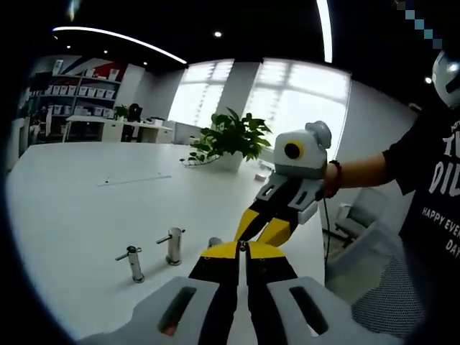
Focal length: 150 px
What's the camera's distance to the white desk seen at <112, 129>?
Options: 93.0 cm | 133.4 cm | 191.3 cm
191.3 cm
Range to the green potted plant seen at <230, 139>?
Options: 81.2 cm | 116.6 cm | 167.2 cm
81.2 cm
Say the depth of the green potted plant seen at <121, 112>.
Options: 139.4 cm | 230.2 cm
230.2 cm
